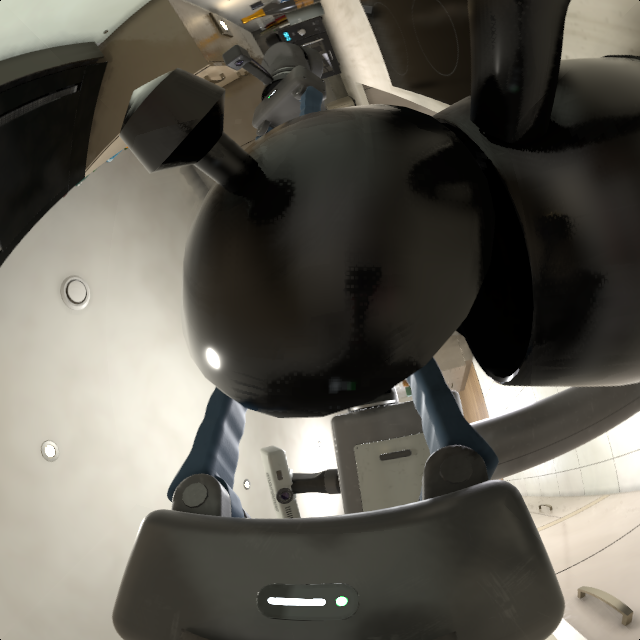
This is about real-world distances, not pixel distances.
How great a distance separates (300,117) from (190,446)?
166.9 centimetres

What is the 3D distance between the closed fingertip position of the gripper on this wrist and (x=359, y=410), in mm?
401

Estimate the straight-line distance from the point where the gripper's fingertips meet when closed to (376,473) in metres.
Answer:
0.431

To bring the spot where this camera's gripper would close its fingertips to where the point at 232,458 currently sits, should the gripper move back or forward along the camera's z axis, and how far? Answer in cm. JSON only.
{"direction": "back", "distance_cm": 7.9}

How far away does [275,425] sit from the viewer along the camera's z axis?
232.4 centimetres

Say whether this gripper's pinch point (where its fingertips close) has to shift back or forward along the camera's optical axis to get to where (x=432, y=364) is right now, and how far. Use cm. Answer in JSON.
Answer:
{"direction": "back", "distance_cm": 7.2}

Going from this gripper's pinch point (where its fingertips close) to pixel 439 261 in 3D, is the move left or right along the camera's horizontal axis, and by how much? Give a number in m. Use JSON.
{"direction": "right", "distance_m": 0.019}

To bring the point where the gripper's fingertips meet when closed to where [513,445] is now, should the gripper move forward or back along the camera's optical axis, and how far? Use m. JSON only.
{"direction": "forward", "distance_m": 0.237}

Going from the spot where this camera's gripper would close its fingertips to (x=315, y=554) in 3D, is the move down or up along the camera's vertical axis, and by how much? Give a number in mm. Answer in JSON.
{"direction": "down", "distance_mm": 41}

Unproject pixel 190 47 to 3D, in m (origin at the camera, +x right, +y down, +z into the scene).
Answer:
(-0.361, -0.760, 0.420)

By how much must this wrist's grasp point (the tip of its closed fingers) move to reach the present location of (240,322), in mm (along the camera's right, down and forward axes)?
(-17, -5, -124)

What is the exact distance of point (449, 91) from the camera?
0.961ft

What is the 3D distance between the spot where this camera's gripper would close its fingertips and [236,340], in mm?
124

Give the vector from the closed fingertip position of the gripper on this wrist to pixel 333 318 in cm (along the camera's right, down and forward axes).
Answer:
(0.1, -0.6, -13.1)

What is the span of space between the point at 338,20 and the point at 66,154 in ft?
3.677

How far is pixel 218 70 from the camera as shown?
621 millimetres

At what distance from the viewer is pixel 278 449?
560 mm

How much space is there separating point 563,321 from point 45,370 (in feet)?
4.308

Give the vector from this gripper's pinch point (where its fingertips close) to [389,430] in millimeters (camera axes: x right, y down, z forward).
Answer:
(136, 211, 316)

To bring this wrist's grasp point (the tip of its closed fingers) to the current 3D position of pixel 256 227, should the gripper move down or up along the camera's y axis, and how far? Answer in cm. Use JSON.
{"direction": "up", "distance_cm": 2.4}
